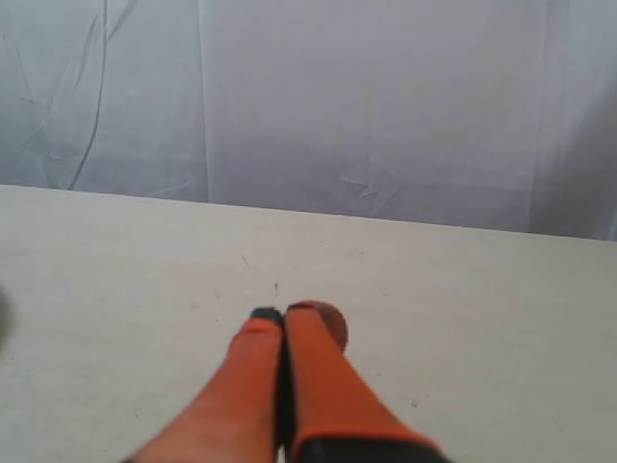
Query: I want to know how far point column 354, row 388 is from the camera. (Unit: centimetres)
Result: 8.6
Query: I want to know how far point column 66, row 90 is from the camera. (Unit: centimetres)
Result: 84.2
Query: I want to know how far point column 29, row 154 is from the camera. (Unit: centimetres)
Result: 90.7
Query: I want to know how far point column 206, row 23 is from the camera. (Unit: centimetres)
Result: 75.7
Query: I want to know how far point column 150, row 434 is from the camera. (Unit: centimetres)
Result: 37.9
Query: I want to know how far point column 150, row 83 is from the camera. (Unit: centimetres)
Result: 81.6
